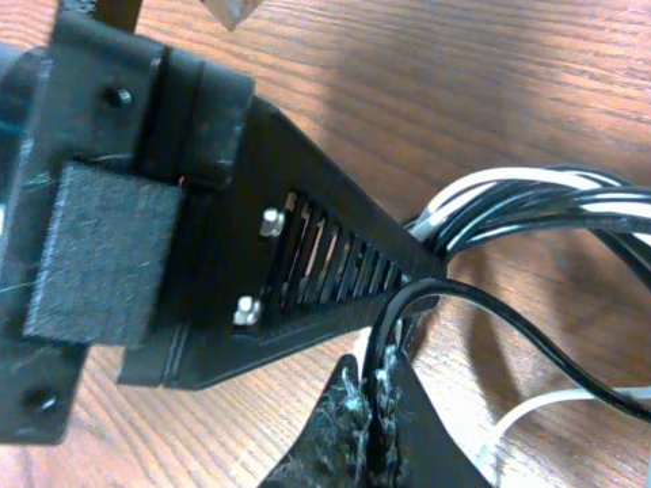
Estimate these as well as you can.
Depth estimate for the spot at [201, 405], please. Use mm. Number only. 238
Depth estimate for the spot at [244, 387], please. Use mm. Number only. 228
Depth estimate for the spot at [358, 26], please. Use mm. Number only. 258
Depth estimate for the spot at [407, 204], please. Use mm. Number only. 211
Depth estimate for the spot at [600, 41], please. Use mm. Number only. 186
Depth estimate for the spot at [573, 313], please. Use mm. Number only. 163
